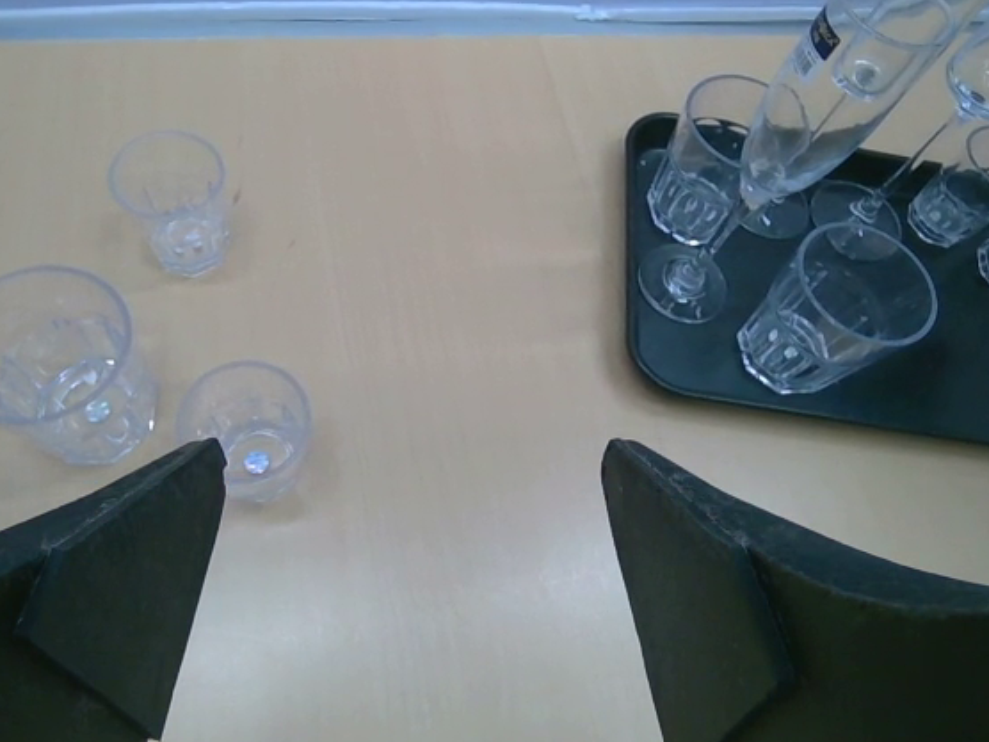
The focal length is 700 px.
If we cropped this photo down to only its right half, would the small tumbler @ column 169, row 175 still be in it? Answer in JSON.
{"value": "no"}
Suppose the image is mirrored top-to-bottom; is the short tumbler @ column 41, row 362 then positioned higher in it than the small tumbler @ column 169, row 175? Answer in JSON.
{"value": "yes"}
